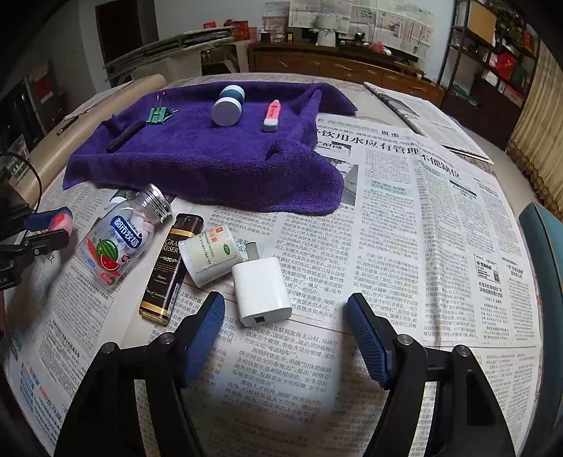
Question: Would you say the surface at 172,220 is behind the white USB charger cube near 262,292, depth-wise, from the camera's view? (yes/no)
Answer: Yes.

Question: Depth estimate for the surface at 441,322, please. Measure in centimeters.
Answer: Around 11.0cm.

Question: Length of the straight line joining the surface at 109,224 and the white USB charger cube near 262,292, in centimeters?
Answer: Straight line: 11.6cm.

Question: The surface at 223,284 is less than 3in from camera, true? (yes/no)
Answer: No.

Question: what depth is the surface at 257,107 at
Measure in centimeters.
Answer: The camera is 26.2cm from the surface at 257,107.

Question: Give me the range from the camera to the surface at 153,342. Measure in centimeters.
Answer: It's 6.7cm away.

